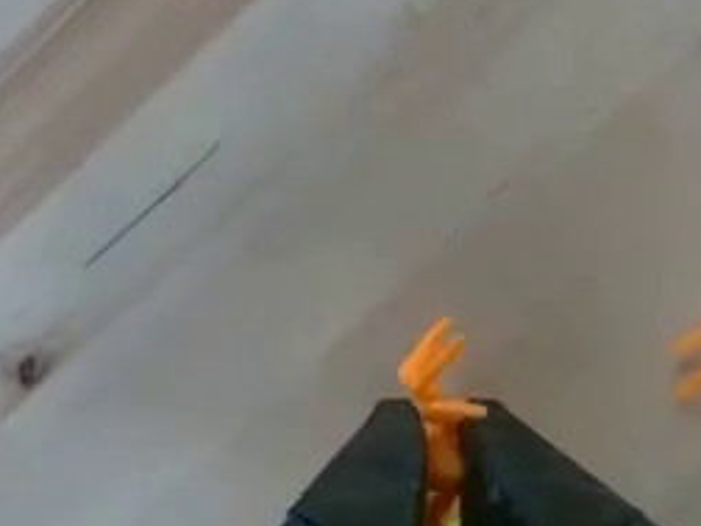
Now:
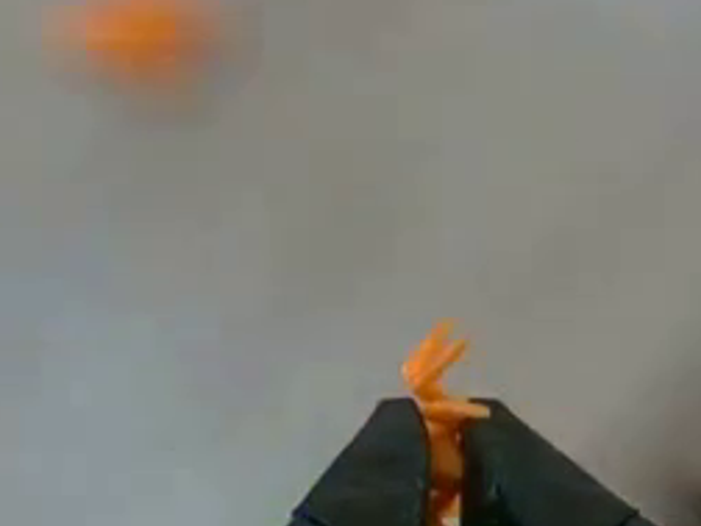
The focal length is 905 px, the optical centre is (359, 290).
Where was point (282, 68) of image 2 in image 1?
out of view
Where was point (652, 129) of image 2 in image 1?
out of view
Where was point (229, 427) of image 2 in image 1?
out of view
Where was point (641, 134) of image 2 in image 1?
out of view
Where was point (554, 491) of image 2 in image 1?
on the gripper
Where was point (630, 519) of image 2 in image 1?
on the gripper
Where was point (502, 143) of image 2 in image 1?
out of view
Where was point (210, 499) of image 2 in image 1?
out of view
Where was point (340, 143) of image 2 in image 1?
out of view
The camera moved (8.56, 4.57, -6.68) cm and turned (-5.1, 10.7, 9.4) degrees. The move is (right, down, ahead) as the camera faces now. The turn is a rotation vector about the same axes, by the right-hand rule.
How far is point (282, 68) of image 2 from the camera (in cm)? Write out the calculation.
Same point in image 1: out of view, so can't triangulate
Depth by eye ≈ 19.5 cm
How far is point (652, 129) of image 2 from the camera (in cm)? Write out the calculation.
Same point in image 1: out of view, so can't triangulate
Depth by eye ≈ 20.3 cm
